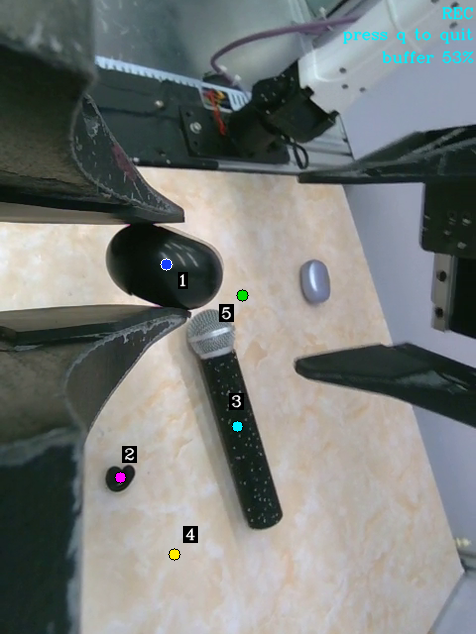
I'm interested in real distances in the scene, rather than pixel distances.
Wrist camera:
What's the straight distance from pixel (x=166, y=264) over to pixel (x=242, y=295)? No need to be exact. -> Approximately 16 inches
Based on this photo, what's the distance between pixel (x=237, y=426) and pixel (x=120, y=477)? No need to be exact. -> Approximately 5 inches
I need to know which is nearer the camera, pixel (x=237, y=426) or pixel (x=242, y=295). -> Pixel (x=237, y=426)
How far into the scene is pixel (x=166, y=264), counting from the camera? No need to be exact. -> Approximately 5 inches
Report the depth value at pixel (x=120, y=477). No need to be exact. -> Approximately 15 inches
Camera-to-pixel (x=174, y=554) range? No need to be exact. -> Approximately 16 inches
